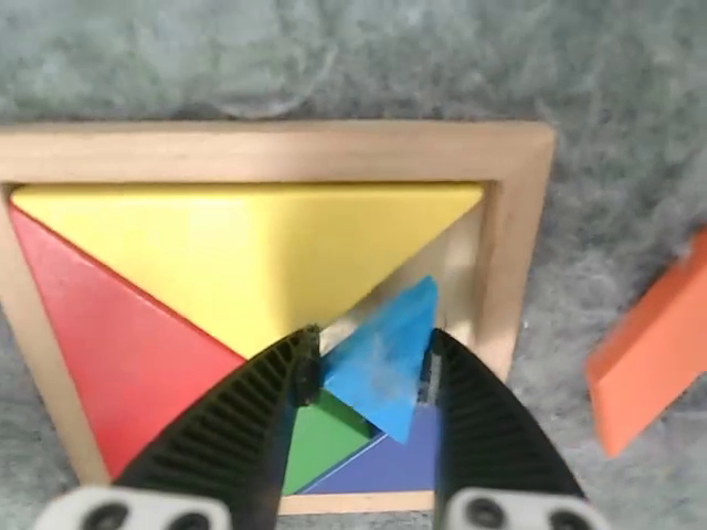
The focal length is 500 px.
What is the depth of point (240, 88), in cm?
10.2
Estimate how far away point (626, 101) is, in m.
0.104
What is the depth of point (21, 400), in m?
0.145
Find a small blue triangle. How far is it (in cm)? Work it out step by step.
Pixel: (371, 370)
Edge pixels: (340, 343), (422, 361)
Apparent size = sqrt((422 - 340)**2 + (361 - 343)**2) = 84 px
Actual size ~ 1.9 cm
Distance from the camera = focal length * actual size / apparent size = 500 * 1.9 / 84 = 11.3 cm
